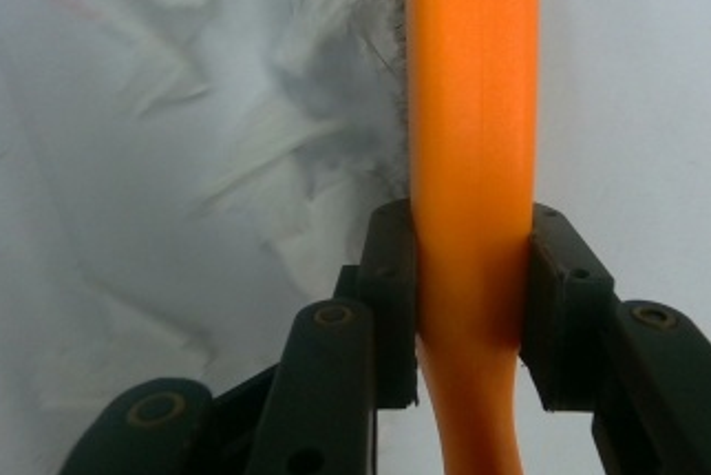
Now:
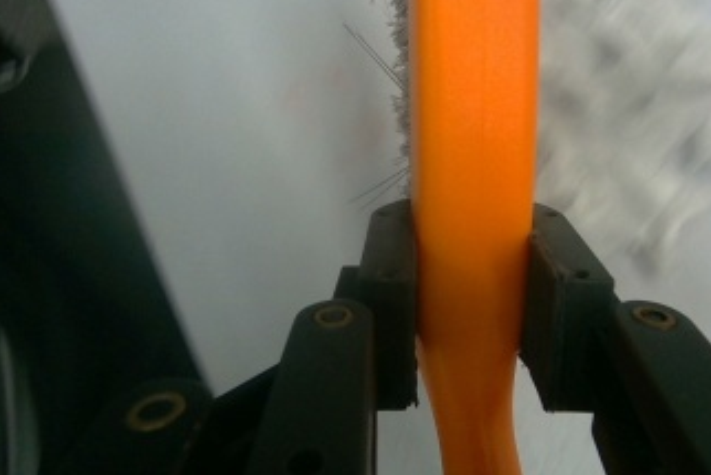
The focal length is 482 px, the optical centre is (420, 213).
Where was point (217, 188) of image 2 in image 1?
out of view
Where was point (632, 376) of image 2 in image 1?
on the gripper
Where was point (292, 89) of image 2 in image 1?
out of view
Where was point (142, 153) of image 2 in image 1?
out of view
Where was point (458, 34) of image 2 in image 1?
moved
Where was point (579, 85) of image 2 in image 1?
hidden
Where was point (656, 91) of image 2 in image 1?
hidden
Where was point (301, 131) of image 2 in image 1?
out of view
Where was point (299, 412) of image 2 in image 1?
on the gripper
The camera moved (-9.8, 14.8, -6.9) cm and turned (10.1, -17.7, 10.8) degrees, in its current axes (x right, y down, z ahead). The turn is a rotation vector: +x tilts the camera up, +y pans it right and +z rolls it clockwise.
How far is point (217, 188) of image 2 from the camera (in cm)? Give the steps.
Match in image 1: out of view, so can't triangulate
Estimated depth ~ 21.3 cm
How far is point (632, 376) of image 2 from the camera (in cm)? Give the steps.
Match in image 1: it moves with the camera, so can't triangulate
Estimated depth ~ 6.3 cm
